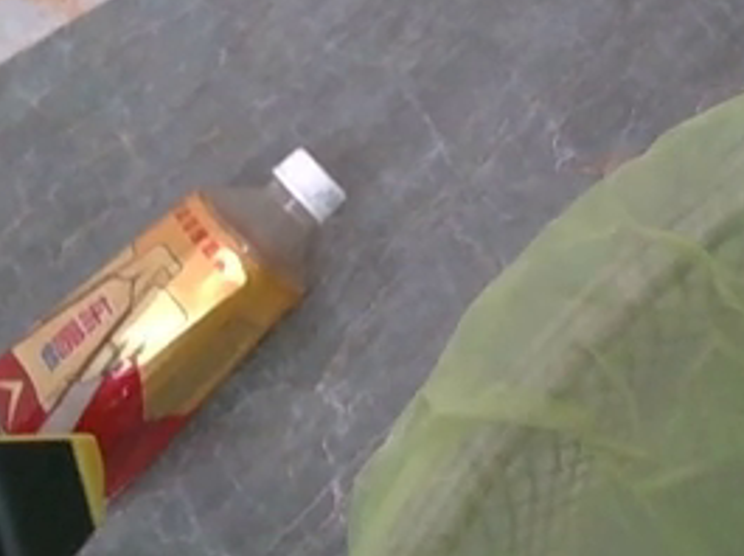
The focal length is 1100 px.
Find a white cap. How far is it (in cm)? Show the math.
Pixel: (304, 181)
Opposite edges: (284, 159), (335, 210)
Apparent span = √((335 − 284)² + (210 − 159)²) = 72 px
Physical span ≈ 3.0 cm
Depth = focal length × physical span ÷ apparent span = 1100 × 3.0 ÷ 72 = 45.8 cm
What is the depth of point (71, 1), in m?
0.627
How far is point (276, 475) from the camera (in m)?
0.459
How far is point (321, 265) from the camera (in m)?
0.495
